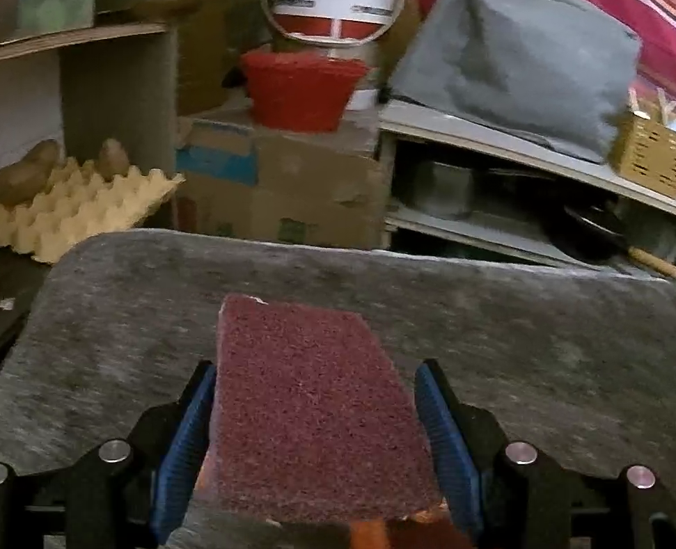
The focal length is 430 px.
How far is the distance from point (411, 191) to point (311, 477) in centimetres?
82.9

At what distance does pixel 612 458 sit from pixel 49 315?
1.451ft

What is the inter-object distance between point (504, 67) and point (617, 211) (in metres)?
0.449

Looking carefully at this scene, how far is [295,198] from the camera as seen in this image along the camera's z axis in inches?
26.90

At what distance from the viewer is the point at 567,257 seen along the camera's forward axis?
81.8 cm

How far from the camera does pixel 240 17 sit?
0.847 m

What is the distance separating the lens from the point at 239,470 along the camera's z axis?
87 millimetres

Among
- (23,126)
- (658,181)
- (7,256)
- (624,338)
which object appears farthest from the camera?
(658,181)

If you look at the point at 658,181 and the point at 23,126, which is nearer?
the point at 23,126

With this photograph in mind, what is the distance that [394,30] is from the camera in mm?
869

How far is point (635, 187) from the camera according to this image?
66.7 cm

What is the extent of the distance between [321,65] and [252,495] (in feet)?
2.247

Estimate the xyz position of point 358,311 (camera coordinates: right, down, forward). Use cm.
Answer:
(1.7, 2.9, 34.1)

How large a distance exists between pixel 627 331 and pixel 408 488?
1.271ft

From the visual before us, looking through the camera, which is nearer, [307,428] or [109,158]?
[307,428]

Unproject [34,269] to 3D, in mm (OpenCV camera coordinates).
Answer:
(-403, -4, 470)

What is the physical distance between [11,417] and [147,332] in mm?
121

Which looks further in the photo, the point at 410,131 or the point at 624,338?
the point at 410,131

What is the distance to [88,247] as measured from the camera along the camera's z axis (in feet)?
1.185

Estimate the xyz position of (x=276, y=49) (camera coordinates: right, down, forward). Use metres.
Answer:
(-0.127, -0.480, 0.825)

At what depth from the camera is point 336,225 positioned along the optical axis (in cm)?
68.2

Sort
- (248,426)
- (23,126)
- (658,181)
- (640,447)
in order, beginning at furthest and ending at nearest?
(658,181) → (23,126) → (640,447) → (248,426)

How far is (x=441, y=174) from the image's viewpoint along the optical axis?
0.832 meters
